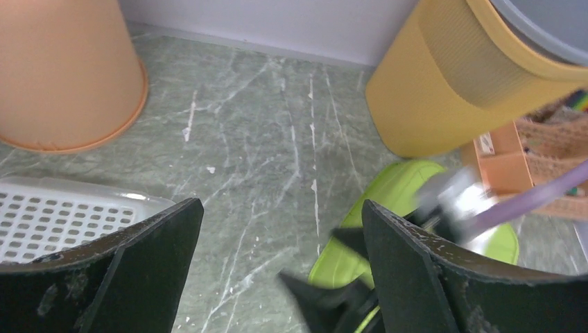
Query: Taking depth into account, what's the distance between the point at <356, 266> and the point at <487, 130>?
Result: ~0.334 m
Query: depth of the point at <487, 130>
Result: ~0.510 m
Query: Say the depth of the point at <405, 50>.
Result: ~0.488 m
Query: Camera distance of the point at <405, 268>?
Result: ~0.091 m
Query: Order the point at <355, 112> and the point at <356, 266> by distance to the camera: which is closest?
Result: the point at <356, 266>
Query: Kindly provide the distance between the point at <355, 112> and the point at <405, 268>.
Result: ~0.557 m
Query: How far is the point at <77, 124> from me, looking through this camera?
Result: ~0.411 m
